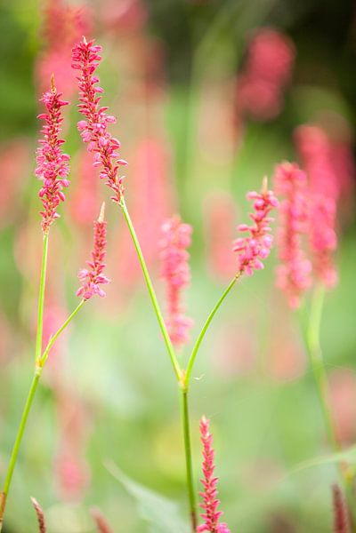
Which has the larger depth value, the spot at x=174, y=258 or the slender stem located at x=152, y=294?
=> The spot at x=174, y=258.
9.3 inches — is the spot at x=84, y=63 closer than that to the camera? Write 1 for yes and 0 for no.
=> 0
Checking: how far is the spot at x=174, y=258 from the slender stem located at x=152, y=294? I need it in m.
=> 0.079 meters.
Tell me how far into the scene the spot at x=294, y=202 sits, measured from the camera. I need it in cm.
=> 58.3 centimeters.
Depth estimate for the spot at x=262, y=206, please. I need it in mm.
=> 468 millimeters.
